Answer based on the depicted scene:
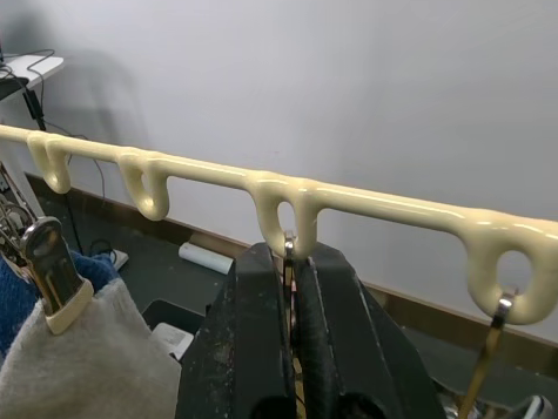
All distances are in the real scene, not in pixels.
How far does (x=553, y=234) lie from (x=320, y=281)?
0.039m

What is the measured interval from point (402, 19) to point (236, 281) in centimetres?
76.1

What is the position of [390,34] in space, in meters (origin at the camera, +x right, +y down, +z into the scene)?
(0.182, -0.287, 0.765)

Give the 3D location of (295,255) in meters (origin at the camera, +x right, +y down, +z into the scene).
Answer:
(0.003, 0.009, 0.091)

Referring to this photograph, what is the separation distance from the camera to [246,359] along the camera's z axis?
64 mm

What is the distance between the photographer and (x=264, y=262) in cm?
8.6

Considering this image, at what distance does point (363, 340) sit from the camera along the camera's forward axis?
0.068 meters

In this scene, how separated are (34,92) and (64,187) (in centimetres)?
97.8

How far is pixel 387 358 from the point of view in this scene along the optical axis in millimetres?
66

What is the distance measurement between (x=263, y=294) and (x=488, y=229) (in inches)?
1.55

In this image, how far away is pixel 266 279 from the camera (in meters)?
0.080

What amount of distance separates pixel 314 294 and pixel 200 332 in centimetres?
2.0

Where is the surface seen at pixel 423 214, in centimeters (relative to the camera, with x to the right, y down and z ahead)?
(2.5, 0.1, 8.3)

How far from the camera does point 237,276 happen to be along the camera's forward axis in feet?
0.267

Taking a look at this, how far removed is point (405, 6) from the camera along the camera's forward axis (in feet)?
2.394

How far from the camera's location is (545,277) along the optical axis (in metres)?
0.081

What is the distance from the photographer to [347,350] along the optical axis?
0.066 m
